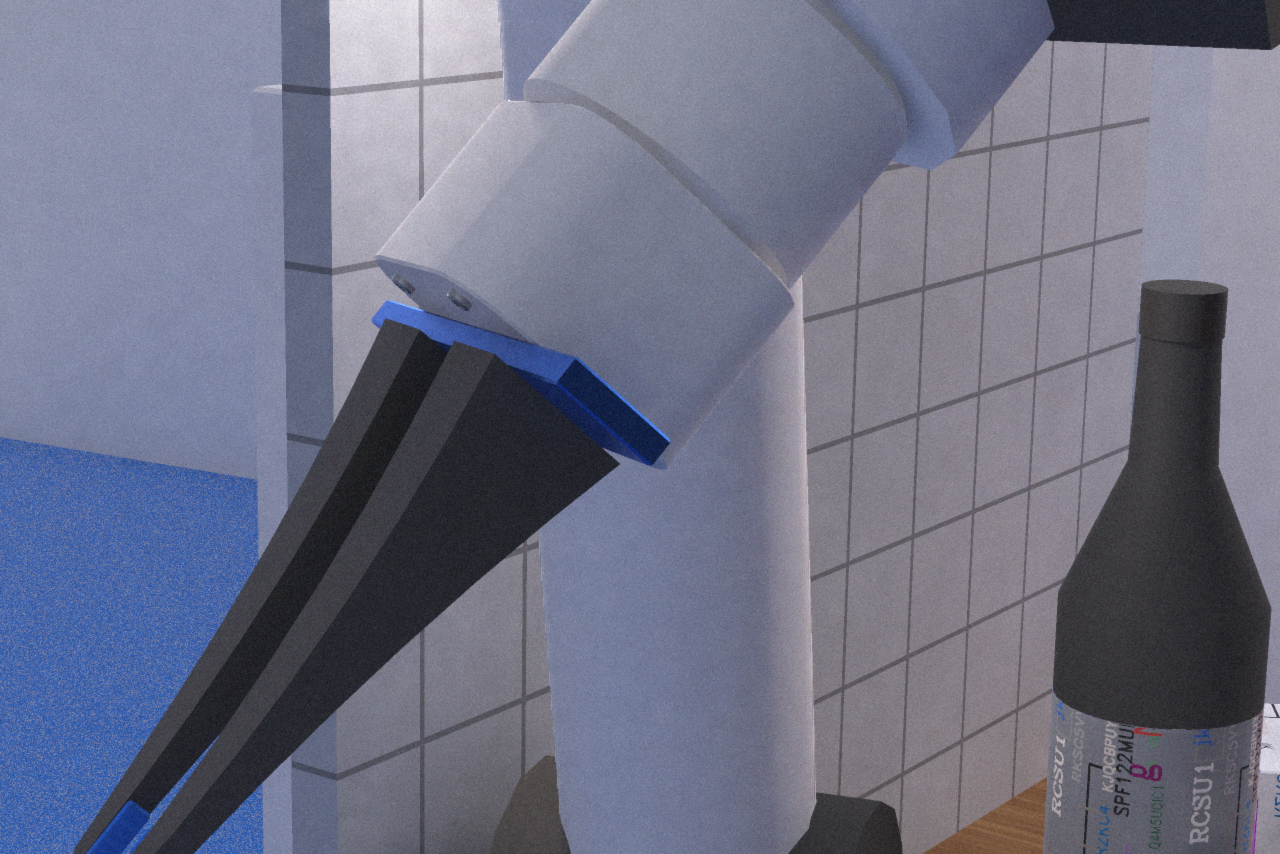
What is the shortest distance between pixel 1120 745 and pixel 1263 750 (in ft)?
0.595

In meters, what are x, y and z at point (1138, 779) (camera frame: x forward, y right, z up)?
(0.910, 0.176, -0.125)

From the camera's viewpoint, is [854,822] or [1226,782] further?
[1226,782]

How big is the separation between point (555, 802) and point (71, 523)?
4.321 m

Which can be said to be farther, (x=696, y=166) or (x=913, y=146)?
(x=913, y=146)

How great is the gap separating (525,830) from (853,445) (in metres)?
0.292

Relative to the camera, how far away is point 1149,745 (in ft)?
2.971

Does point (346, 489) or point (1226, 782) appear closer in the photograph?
point (346, 489)

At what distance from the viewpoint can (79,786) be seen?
366.4cm

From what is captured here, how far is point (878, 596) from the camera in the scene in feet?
3.634

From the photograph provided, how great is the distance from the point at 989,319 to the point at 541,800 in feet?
1.308

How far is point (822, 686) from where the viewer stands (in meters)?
1.079

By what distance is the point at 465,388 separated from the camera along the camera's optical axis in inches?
18.02

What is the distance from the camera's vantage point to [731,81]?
1.532 ft

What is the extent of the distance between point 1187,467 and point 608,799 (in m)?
0.250

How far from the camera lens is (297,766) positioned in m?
0.839

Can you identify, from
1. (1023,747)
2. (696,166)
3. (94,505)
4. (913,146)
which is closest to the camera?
(696,166)

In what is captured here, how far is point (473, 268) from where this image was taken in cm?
45.7

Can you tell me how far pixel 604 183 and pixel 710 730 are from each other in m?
0.350

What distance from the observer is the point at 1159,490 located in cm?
90.5

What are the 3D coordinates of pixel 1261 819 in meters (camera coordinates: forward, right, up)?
(1.048, 0.253, -0.160)

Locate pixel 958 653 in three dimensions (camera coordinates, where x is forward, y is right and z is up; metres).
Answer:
(1.178, 0.146, -0.104)

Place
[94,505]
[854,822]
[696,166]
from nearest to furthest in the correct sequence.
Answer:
[696,166] → [854,822] → [94,505]
